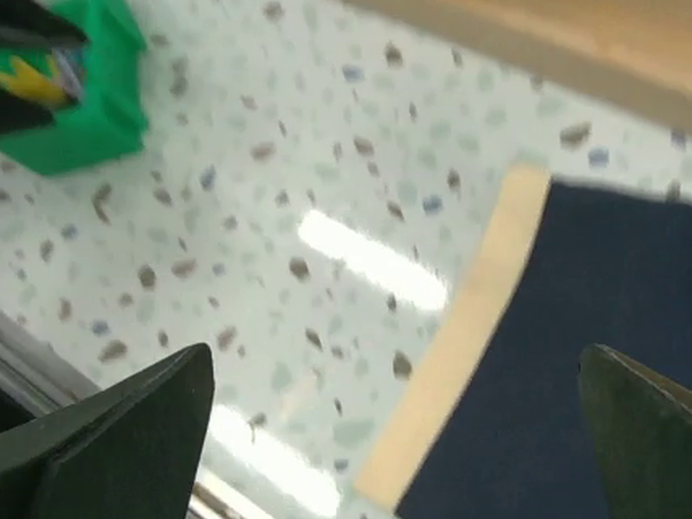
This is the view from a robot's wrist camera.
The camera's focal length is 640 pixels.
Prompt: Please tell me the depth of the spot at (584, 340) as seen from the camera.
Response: 433 millimeters

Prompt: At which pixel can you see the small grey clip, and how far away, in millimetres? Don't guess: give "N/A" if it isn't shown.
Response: N/A

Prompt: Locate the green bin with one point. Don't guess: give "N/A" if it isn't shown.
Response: (89, 105)

